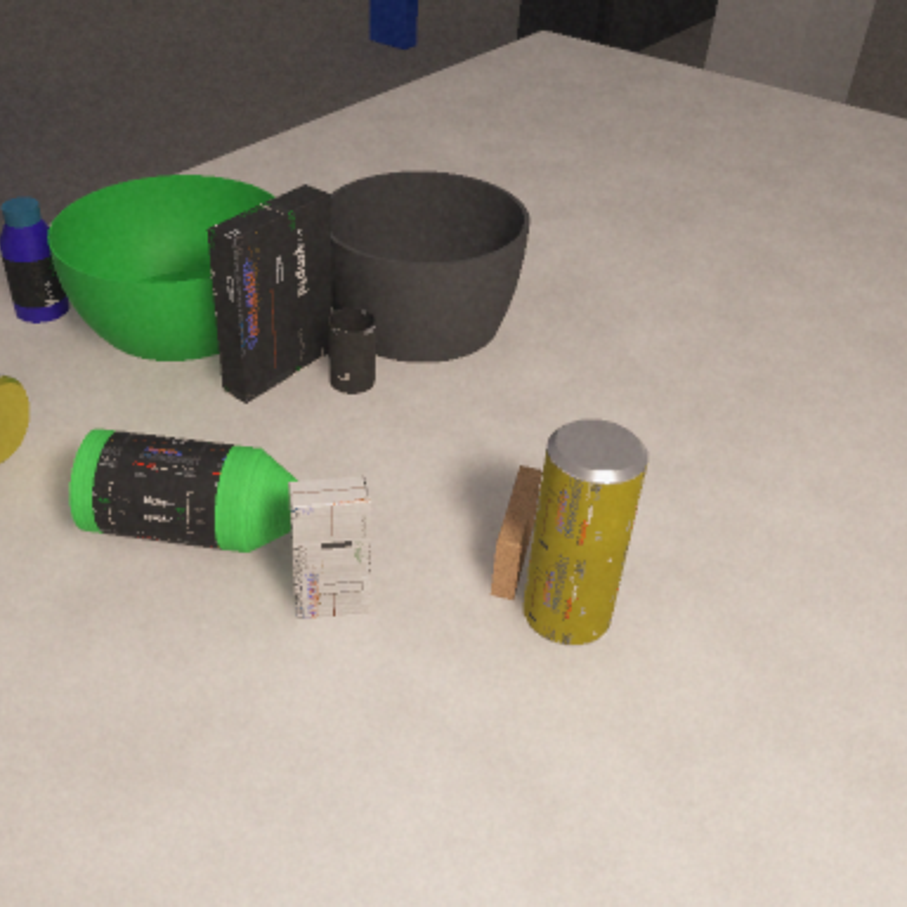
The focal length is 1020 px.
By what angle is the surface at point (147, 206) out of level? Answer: 83 degrees
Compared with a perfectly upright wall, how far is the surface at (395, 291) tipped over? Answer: 4 degrees
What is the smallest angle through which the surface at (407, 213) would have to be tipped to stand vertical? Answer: 7 degrees
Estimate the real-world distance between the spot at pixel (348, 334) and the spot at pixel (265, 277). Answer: 0.08 meters
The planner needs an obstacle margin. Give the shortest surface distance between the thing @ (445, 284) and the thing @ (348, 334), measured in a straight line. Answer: 0.01 meters
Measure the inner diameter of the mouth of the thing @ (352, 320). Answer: 0.03 meters
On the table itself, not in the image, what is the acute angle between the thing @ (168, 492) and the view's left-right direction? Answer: 6 degrees
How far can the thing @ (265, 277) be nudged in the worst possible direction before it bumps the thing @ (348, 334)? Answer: 0.02 meters
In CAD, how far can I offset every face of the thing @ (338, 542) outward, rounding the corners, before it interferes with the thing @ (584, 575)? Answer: 0.09 meters
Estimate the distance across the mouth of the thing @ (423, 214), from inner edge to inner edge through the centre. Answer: 0.16 meters
